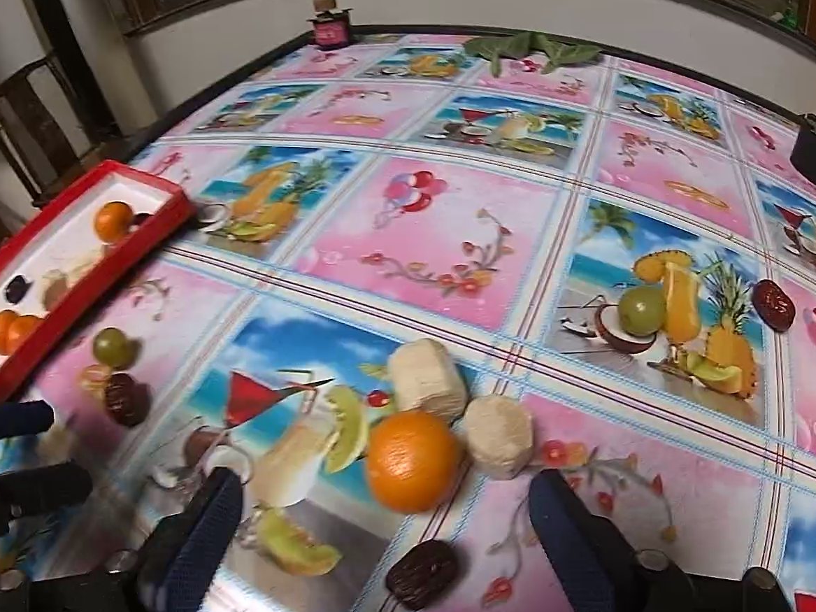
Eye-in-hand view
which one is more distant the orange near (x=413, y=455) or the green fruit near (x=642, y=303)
the green fruit
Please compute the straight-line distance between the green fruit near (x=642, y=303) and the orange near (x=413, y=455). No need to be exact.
5 inches
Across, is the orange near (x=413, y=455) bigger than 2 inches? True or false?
false
